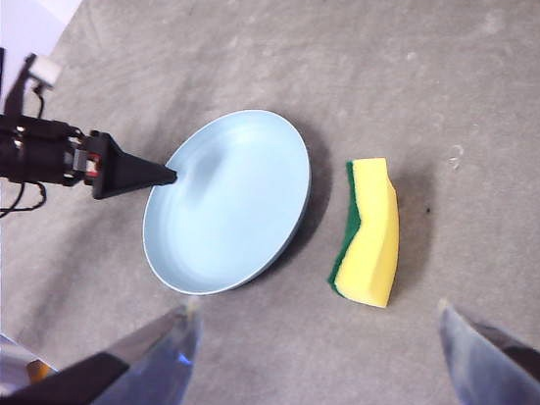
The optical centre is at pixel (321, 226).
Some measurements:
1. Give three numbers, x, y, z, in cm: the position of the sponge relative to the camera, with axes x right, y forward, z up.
(3.0, 30.2, -2.9)
